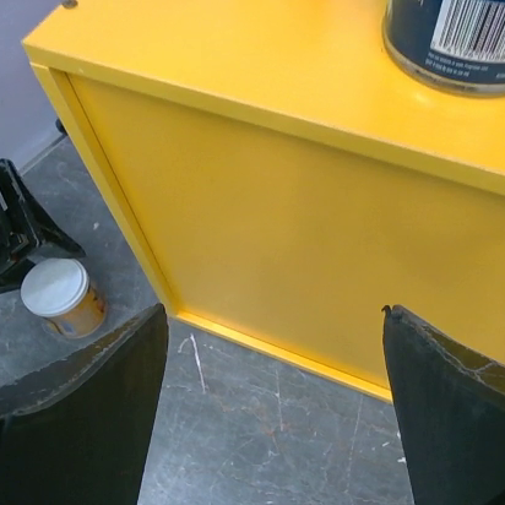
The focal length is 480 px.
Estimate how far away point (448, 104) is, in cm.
21.1
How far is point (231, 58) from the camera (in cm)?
22.9
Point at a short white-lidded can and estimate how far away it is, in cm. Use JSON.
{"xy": [60, 294], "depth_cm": 47.4}
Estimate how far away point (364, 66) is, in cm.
22.4
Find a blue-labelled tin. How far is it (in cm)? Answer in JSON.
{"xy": [477, 32], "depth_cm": 18.6}
